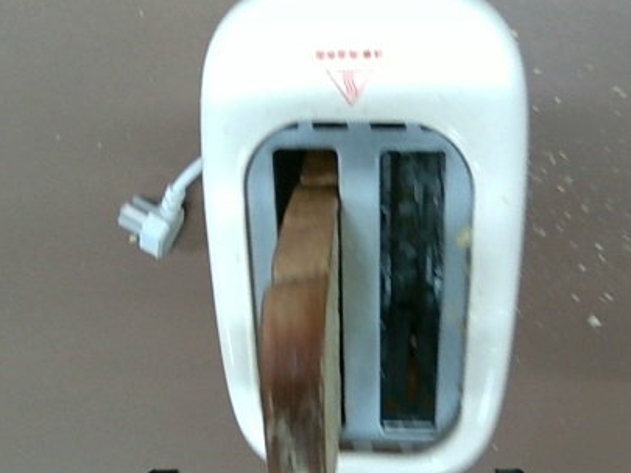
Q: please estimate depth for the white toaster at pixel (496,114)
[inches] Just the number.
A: 8.5
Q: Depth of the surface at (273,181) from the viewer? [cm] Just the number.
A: 24.5
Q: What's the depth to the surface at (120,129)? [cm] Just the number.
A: 41.4
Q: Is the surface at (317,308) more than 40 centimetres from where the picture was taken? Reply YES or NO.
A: NO
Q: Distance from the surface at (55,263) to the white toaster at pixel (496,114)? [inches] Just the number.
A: 14.0
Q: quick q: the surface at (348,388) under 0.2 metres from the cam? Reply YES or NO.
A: NO
